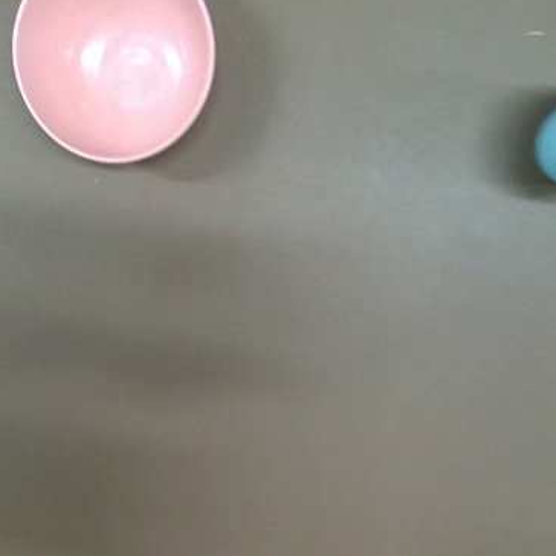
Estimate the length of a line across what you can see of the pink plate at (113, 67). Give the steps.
Real size ~ 13.2 cm
Edge pixels: (17, 77), (211, 77)
Apparent size = 211 - 17 = 194 px
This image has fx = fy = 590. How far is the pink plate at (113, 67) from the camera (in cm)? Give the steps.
Distance from the camera = focal length * real size / apparent size = 590 * 13.2 / 194 = 40.1 cm
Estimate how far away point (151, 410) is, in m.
0.49
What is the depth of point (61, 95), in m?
0.42
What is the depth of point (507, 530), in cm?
48.7
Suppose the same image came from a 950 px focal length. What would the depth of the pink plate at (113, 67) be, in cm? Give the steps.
Distance from the camera = focal length * real size / apparent size = 950 * 13.2 / 194 = 64.6 cm
